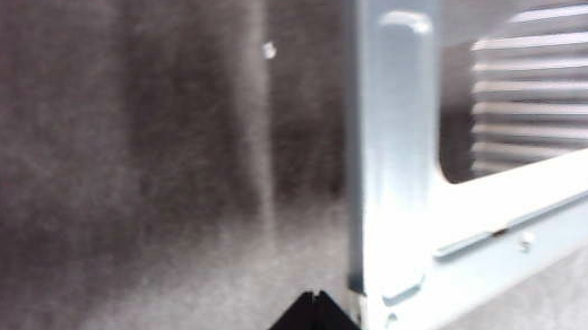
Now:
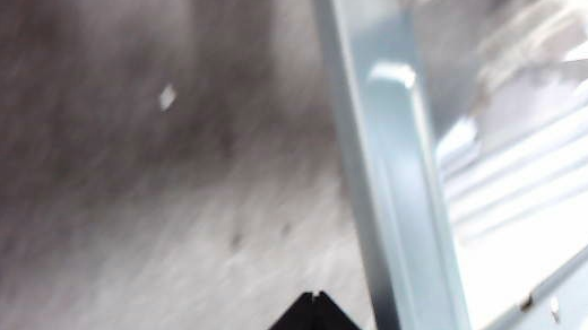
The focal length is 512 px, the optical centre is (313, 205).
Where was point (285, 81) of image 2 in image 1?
hidden
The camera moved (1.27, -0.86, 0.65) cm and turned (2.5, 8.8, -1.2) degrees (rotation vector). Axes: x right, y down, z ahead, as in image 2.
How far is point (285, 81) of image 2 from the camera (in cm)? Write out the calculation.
In image 1: hidden, so can't triangulate
Depth by eye: about 18.5 cm
